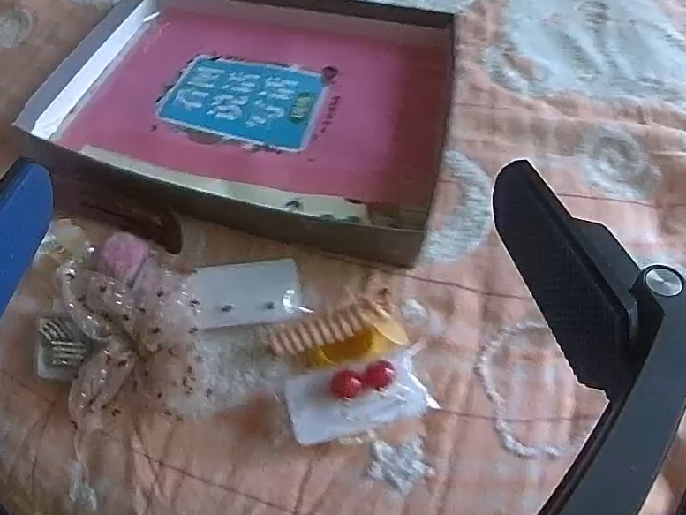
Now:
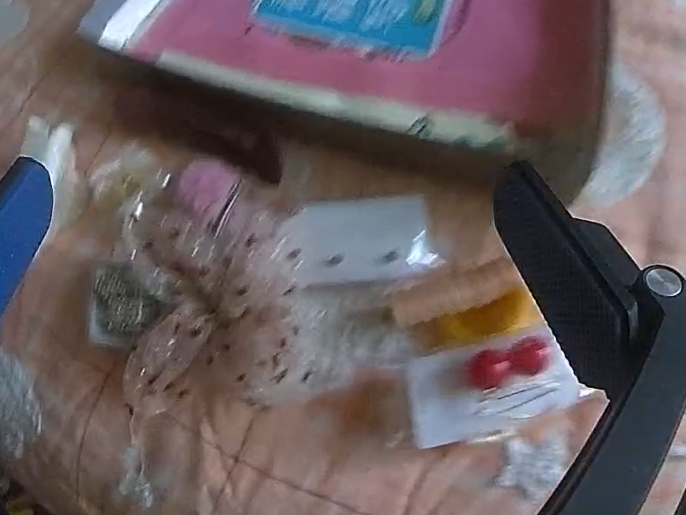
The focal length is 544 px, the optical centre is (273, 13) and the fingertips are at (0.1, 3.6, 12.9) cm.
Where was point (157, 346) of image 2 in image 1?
[93, 375]
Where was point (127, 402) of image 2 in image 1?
[72, 420]
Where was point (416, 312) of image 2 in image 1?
[292, 345]
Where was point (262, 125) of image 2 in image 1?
[166, 206]
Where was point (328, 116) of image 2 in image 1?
[220, 196]
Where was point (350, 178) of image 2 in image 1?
[236, 247]
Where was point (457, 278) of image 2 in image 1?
[325, 319]
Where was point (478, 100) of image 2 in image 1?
[340, 184]
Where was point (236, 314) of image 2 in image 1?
[152, 349]
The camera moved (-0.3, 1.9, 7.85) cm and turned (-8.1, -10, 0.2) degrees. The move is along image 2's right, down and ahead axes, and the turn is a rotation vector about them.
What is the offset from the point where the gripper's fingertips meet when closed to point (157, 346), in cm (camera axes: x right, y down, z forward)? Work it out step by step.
Match in image 1: (93, 375)
Lens distortion: too large to triangulate
Depth by eye ~ 19.7 cm
Right of the camera ~ -5.0 cm
Down from the camera ~ 14.3 cm
From the fingertips = (right, down, depth) - fingertips = (-5.0, 14.3, 19.7) - (0.1, 3.6, 12.9) = (-5.1, 10.7, 6.8) cm
Would the fingertips close on that exact spot? no
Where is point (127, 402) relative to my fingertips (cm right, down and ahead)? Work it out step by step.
Match in image 1: (72, 420)
Lens distortion: too large to triangulate
Depth by eye ~ 18.4 cm
Right of the camera ~ -6.3 cm
Down from the camera ~ 16.8 cm
From the fingertips = (right, down, depth) - fingertips = (-6.3, 16.8, 18.4) - (0.1, 3.6, 12.9) = (-6.4, 13.2, 5.5) cm
Would the fingertips close on that exact spot? no
